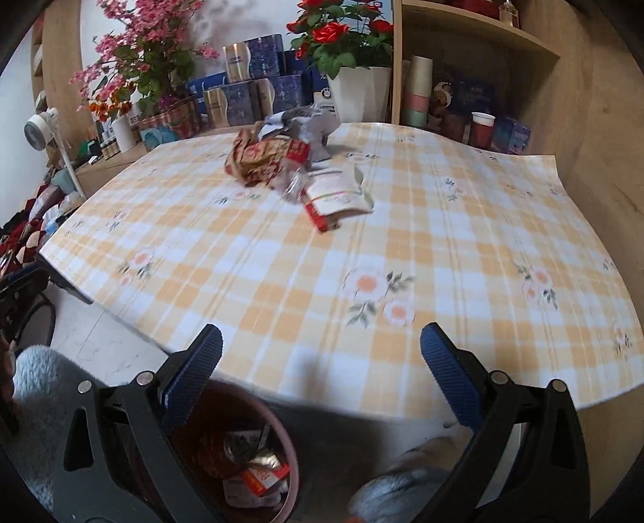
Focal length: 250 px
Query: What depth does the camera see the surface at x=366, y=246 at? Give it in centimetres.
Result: It's roughly 24.8 cm from the lens.
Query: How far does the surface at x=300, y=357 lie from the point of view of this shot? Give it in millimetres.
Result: Estimated at 168 mm.
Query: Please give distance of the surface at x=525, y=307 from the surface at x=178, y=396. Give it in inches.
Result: approx 10.7 in
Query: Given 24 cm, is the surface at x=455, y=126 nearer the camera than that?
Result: no
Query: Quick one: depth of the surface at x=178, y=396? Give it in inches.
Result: 2.4 in or so.
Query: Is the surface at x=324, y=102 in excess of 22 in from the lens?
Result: yes
